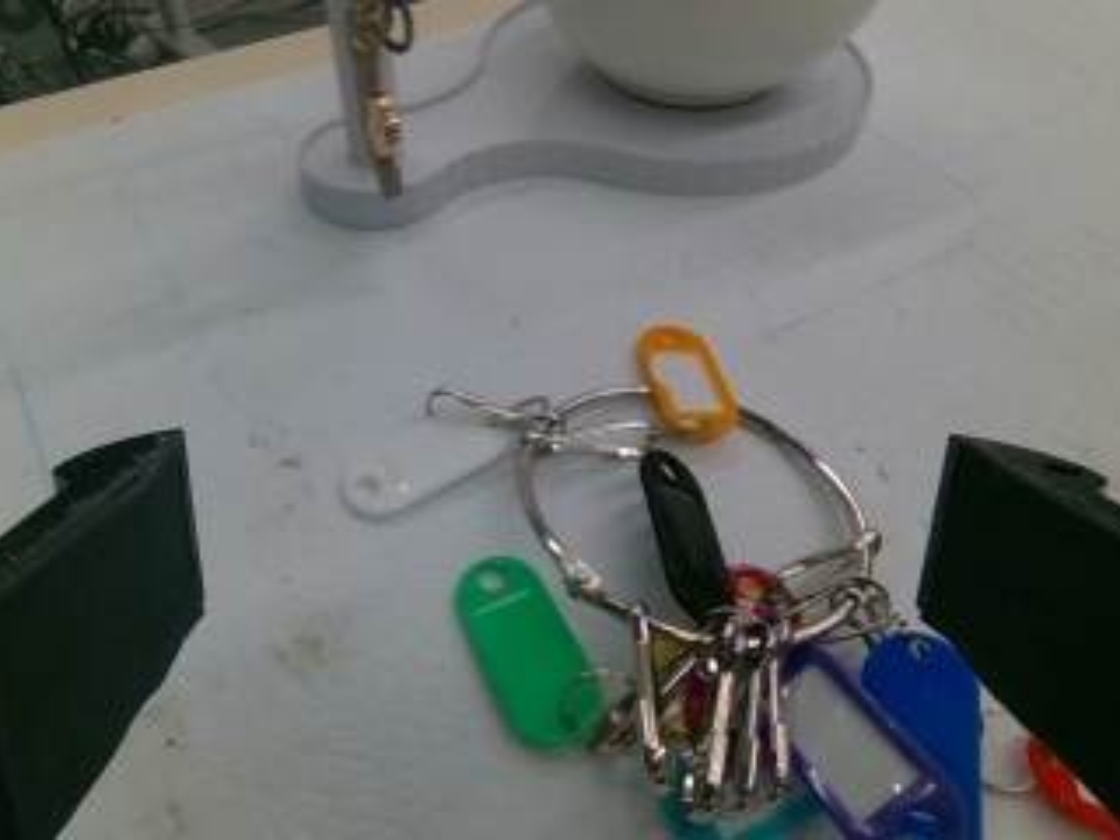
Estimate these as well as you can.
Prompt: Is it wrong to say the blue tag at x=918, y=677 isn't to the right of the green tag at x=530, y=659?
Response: yes

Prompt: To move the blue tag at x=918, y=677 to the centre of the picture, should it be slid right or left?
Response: left

